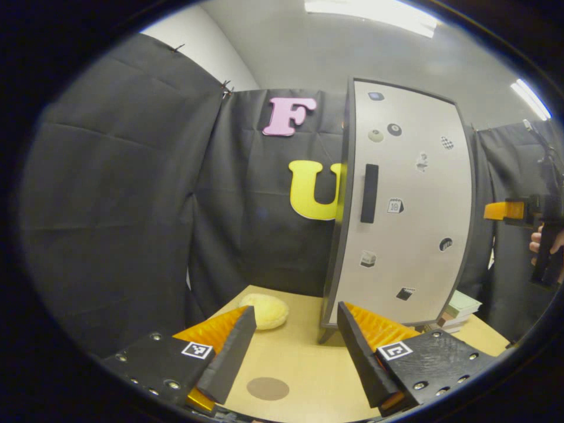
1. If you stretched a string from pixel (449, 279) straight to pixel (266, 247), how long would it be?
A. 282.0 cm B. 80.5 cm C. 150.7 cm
B. 80.5 cm
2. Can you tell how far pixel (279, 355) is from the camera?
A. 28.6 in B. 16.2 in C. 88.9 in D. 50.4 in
B. 16.2 in
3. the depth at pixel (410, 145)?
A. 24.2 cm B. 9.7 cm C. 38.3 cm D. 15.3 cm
C. 38.3 cm
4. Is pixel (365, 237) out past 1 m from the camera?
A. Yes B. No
B. No
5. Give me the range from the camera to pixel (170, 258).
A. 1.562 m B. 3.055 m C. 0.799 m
C. 0.799 m
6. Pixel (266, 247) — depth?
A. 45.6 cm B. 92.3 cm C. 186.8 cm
B. 92.3 cm
